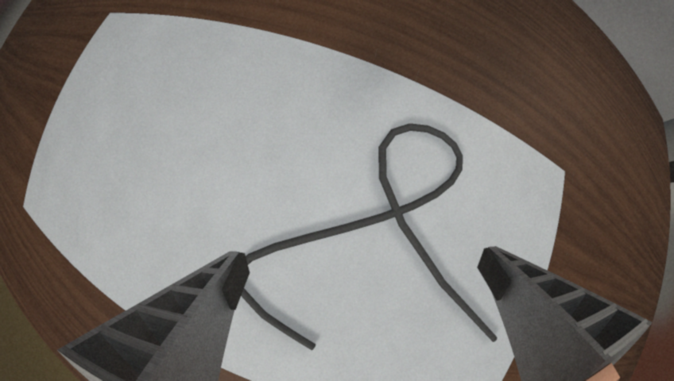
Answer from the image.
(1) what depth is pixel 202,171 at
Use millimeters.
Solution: 148 mm
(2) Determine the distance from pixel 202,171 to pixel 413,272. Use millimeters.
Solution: 147 mm
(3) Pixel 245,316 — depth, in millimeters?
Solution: 140 mm
